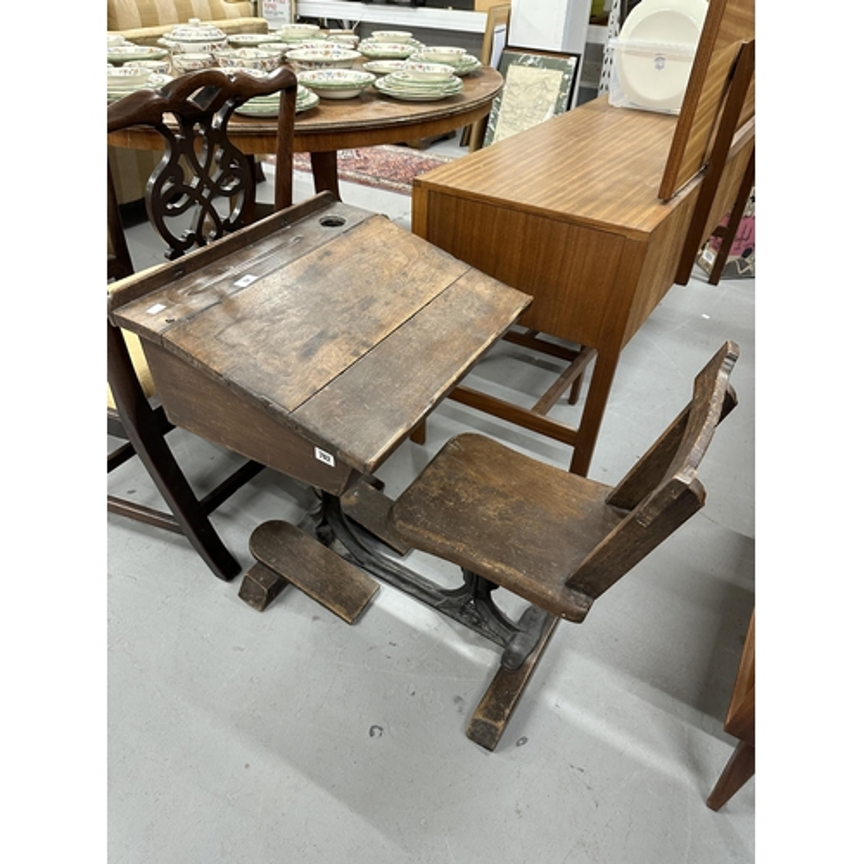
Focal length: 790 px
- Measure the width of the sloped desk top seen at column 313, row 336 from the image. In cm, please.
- About 65.0cm, judging by the image.
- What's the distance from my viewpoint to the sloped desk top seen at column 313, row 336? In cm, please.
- Roughly 132.2cm.
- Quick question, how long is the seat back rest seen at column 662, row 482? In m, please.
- About 0.419m, I think.
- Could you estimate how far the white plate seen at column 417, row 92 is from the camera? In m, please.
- 2.177m from the camera.
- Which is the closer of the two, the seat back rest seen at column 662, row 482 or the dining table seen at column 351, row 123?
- I'd say the seat back rest.
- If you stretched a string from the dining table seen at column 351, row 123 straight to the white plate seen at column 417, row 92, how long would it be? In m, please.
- Roughly 0.297m in a straight line.
